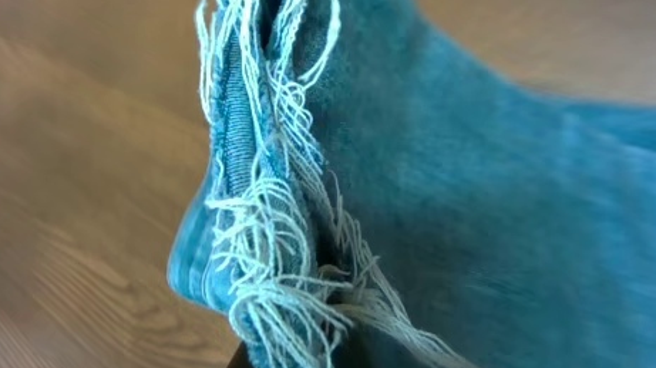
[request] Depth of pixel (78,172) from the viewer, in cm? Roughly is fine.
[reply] I'd say 49 centimeters.
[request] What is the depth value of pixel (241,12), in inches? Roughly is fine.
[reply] Pixel (241,12) sits about 4 inches away.
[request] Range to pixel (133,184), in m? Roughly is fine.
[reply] About 0.45 meters from the camera.
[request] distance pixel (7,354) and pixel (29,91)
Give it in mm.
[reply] roughly 308 millimeters
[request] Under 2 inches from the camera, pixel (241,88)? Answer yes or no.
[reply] no
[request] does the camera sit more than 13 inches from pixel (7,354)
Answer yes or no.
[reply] yes
